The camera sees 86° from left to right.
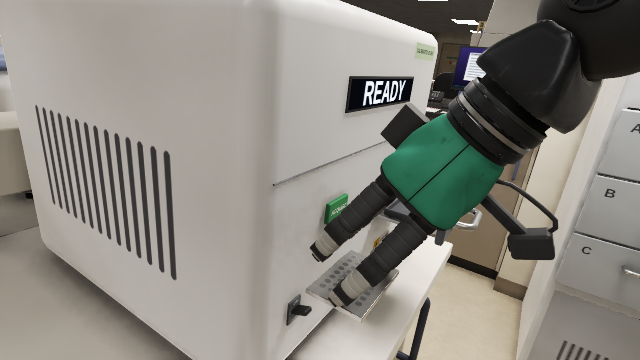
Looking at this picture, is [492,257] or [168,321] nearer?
[168,321]

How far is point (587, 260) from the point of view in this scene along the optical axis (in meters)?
1.299

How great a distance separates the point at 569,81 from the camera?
0.596 feet

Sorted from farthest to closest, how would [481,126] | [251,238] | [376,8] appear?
[376,8], [251,238], [481,126]

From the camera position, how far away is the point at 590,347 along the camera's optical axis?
4.558 feet

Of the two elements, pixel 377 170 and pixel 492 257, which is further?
pixel 492 257

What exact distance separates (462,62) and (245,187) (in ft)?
8.850

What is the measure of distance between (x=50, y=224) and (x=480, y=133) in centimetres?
60.4

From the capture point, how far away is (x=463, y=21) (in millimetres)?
9102

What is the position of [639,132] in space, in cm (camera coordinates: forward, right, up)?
(113.3, 105.0, 15.6)

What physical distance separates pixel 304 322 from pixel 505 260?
2.018 meters

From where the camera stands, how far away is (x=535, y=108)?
18.8cm

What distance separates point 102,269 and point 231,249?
10.63 inches

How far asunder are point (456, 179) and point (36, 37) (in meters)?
0.485

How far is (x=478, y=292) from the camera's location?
6.897 ft

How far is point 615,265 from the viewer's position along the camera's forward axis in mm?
1256

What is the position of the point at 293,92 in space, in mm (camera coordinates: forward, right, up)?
(280, -22, 71)

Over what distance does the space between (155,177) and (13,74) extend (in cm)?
31.3

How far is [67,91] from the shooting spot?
0.393m

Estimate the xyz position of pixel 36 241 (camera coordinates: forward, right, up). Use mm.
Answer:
(623, -513, -111)

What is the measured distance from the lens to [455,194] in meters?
0.219

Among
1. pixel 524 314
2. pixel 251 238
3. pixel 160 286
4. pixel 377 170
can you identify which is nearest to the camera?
pixel 251 238

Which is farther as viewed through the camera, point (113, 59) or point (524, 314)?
point (524, 314)
